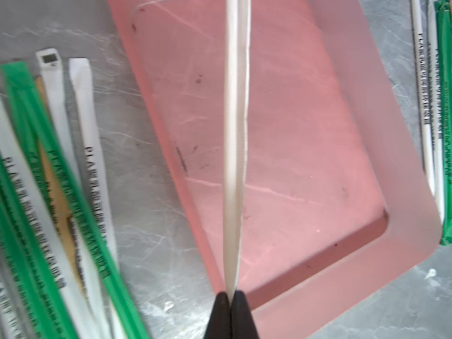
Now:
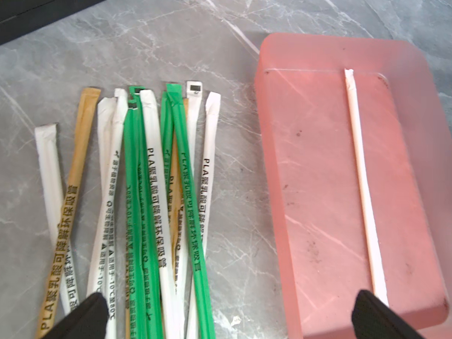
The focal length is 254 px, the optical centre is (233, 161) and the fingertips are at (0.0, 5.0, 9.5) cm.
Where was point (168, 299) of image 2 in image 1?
[78, 317]
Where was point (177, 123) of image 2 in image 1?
[33, 115]
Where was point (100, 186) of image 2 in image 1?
out of view
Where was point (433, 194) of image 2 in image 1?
[363, 105]
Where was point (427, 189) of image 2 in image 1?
[357, 100]
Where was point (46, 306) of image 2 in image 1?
out of view
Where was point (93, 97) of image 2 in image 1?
out of view
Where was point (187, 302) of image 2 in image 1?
[107, 308]
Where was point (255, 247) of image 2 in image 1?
[173, 226]
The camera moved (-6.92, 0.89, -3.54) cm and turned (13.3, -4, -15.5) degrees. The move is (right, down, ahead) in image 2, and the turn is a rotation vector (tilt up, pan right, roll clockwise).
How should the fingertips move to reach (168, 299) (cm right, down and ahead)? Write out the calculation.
Match in image 1: (78, 317)
Lens distortion: small
With the camera's turn undone = (78, 317) rotated by (-13.3, 4, 15.5) degrees = (30, 346)
Disparity in x = 30 - 168 = -138 px
Pixels from centre = 30 - 233 = -203 px
Depth = (focal length * move right - pixels from centre * move ahead) / disparity = (254 * (-6.92) - (-203) * (-3.54)) / (-138) = (-1757.68 - 718.62) / (-138) = -2476.3 / (-138) = 17.9 cm
Right of the camera: about -4.6 cm
Down from the camera: about 9.1 cm
From the fingertips = (right, down, depth) - fingertips = (-4.6, 9.1, 17.9) - (0.0, 5.0, 9.5) = (-4.6, 4.1, 8.4) cm
If I closed now, would that point be between the fingertips? no
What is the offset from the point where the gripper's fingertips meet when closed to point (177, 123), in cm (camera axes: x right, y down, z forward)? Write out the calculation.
Match in image 1: (33, 115)
Lens distortion: small
With the camera's turn undone = (33, 115) rotated by (-13.3, 4, 15.5) degrees = (77, 129)
Disparity in x = 77 - 177 = -100 px
Pixels from centre = 77 - 233 = -156 px
Depth = (focal length * move right - pixels from centre * move ahead) / disparity = (254 * (-6.92) - (-156) * (-3.54)) / (-100) = (-1757.68 - 552.24) / (-100) = -2309.92 / (-100) = 23.1 cm
Right of the camera: about -5.1 cm
Down from the camera: about -3.2 cm
From the fingertips = (right, down, depth) - fingertips = (-5.1, -3.2, 23.1) - (0.0, 5.0, 9.5) = (-5.1, -8.2, 13.6) cm
If I closed now, would that point be between the fingertips? no
